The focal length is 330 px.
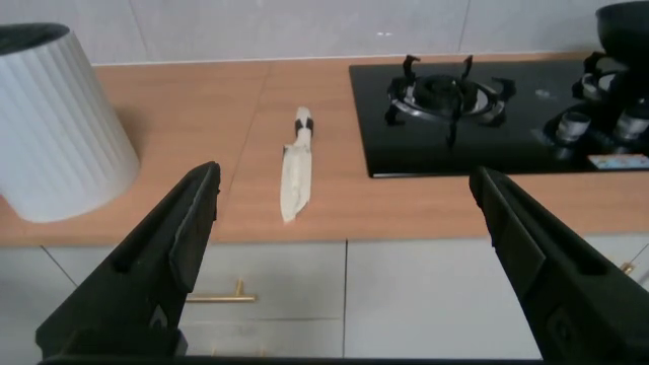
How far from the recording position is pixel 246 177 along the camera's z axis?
19.15 inches

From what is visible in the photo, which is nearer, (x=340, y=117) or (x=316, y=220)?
(x=316, y=220)

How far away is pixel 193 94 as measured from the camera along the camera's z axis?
70.5cm

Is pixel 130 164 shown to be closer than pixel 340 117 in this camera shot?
Yes

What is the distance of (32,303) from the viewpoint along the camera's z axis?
51.2 cm

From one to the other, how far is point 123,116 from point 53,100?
313 mm

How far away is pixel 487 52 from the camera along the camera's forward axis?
2.915ft

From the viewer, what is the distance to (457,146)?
53.8 centimetres

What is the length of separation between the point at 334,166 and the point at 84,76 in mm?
331

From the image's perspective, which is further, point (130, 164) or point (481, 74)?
point (481, 74)

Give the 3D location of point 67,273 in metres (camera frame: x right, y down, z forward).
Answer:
(-0.350, 0.125, 0.454)

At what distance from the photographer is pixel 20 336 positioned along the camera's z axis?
59.1 cm

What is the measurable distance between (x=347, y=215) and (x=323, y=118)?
0.838ft

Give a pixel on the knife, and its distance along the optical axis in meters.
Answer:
(296, 172), 0.473 meters

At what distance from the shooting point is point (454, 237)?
41.9 centimetres

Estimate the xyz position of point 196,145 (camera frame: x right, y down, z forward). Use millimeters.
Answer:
(-211, -62, 557)

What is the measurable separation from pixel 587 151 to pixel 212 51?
83.8cm

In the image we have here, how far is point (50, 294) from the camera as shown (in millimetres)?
493
